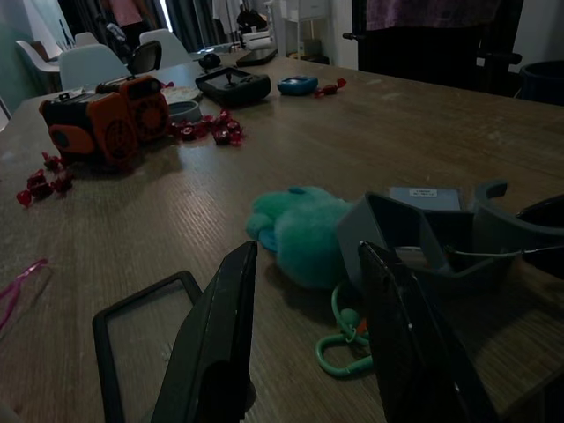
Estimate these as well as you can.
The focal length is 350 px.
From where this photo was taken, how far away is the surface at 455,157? 356 mm
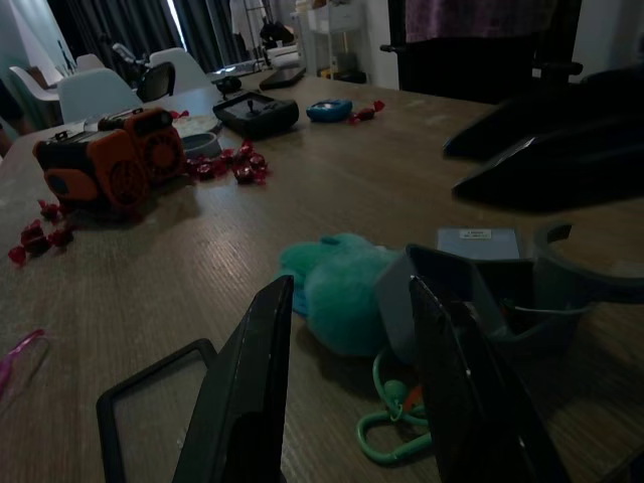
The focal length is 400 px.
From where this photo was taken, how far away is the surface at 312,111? 635 mm
